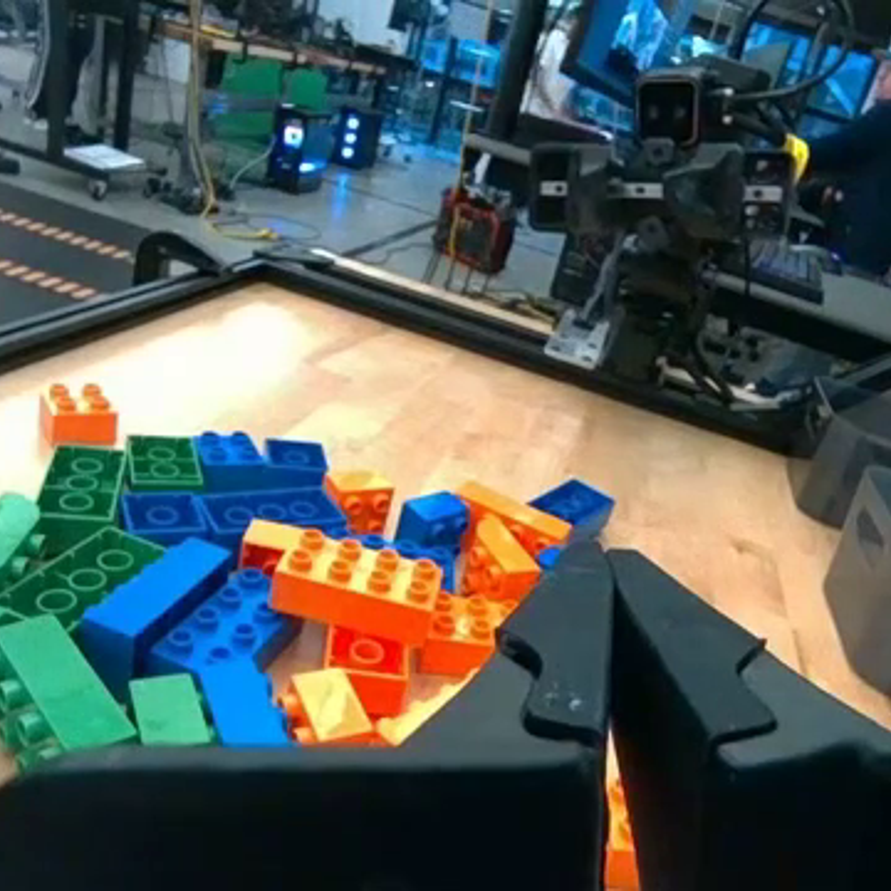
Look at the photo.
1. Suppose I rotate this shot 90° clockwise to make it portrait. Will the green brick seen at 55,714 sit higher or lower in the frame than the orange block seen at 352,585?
higher
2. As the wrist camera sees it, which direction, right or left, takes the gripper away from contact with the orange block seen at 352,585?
right
